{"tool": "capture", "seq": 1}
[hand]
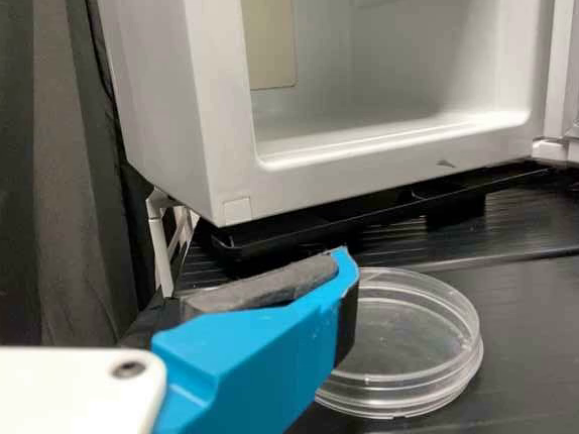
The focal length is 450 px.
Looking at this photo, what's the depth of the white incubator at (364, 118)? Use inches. 23.5in
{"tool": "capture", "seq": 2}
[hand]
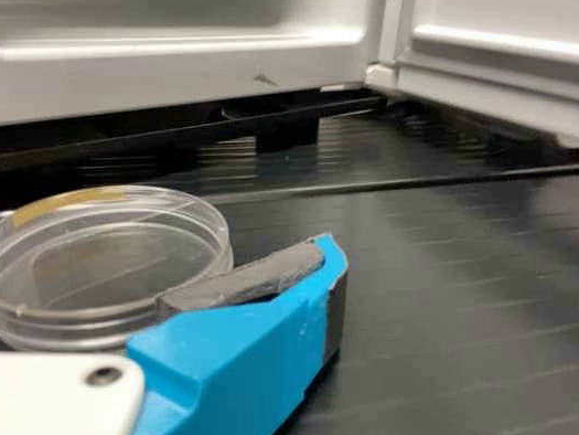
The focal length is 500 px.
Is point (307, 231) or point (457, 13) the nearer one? point (307, 231)
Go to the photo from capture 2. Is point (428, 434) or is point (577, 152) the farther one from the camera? point (577, 152)
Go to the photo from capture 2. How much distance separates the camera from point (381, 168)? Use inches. 13.0in
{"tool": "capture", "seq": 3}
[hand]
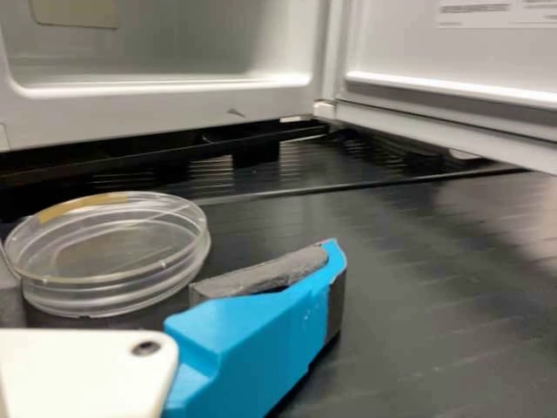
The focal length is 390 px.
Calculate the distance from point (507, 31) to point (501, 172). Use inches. 6.1in
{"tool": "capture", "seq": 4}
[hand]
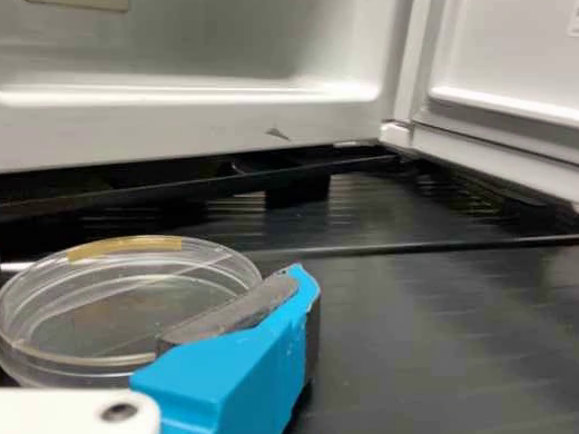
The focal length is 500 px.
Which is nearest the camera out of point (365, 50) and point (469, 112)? point (469, 112)
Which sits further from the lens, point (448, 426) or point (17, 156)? point (17, 156)
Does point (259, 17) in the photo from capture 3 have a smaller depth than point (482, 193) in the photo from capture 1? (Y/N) N
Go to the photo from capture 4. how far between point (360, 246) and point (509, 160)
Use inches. 4.3in
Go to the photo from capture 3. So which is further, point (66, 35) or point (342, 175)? point (66, 35)
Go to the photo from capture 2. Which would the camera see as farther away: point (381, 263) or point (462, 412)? point (381, 263)
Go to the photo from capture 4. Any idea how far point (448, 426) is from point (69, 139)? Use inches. 8.1in
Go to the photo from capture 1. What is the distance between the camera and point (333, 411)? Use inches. 7.2in
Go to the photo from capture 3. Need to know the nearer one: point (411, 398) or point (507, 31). point (411, 398)
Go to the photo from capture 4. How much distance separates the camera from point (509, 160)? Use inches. 12.3in
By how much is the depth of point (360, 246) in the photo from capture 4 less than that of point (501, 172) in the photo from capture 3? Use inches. 2.8in
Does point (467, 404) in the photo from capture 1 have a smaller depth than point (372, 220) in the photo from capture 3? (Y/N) Y
